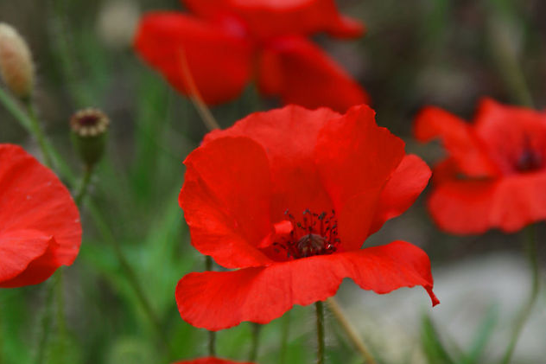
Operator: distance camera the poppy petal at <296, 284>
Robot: 30 cm
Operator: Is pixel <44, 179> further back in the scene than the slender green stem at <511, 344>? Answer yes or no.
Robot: no
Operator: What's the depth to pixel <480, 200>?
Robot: 43 cm
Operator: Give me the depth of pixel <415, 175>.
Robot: 33 cm
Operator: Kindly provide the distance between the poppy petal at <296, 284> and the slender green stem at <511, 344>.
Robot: 13 cm
